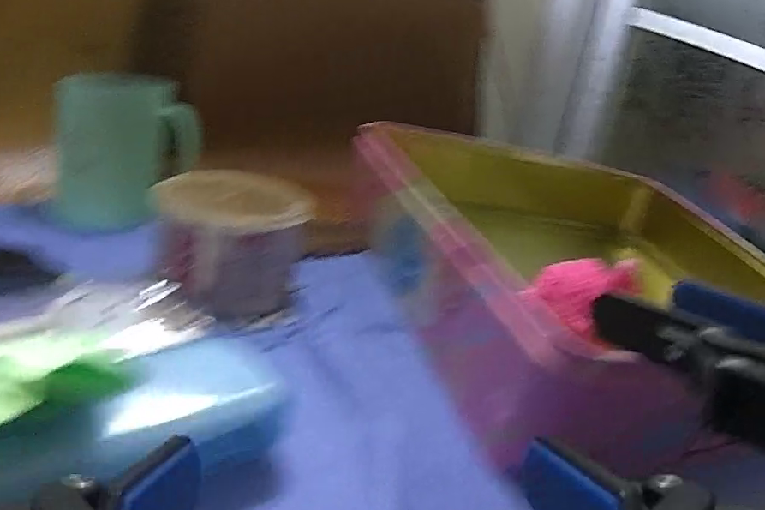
[request] If the gripper ignored the item closer to the image's top edge, which of the lidded cup or the mint mug would it pick?
A. the mint mug
B. the lidded cup
[reply] B. the lidded cup
[request] If a scanner bar swept this photo starting at its right side, which would it pass over sooner, the lidded cup or the mint mug?
A. the lidded cup
B. the mint mug
[reply] A. the lidded cup
[request] With x growing to the right, is centre_x minus the lidded cup's x greater than zero?
A. yes
B. no
[reply] A. yes
[request] If the photo is revealed on screen with an upward wipe, which of the mint mug or the lidded cup shows up first?
A. the lidded cup
B. the mint mug
[reply] A. the lidded cup
